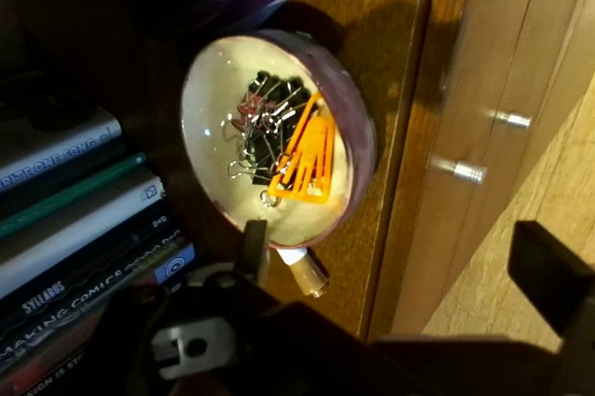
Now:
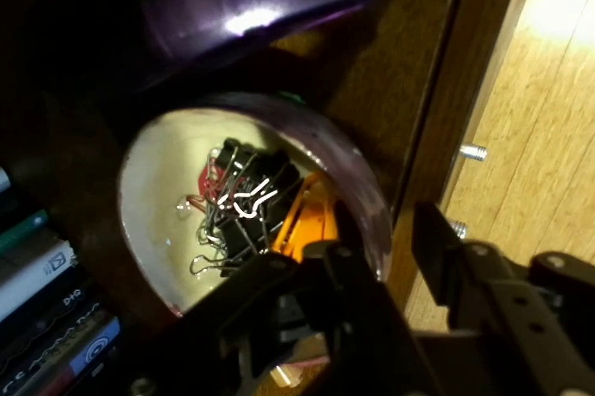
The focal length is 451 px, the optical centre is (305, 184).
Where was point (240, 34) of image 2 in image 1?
out of view
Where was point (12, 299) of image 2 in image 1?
[117, 215]
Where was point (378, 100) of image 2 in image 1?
[380, 35]
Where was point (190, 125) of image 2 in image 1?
[238, 57]
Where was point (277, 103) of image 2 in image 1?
[299, 36]
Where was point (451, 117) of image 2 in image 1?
[439, 48]
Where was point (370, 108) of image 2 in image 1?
[375, 43]
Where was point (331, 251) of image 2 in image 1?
on the gripper
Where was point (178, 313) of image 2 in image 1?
[229, 212]
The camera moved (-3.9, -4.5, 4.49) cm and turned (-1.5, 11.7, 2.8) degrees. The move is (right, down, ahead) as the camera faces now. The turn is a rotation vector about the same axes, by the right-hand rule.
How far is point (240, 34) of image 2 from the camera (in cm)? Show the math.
Match in image 1: out of view, so can't triangulate
Depth ≈ 12.8 cm
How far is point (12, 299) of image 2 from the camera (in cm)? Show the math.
Match in image 1: (117, 215)
Lens distortion: small
Without the rotation = (117, 215) rotated by (1.5, -11.7, -2.8) degrees = (-1, 219)
Parallax in y = 219 - 299 = -80 px
Pixels from centre = 219 - 184 = 35 px
Depth = (focal length × move down - pixels from centre × move ahead) / parallax = (451 × (-4.5) - 35 × 4.49) / (-80) = (-2029.5 - 157.15) / (-80) = -2186.65 / (-80) = 27.3 cm
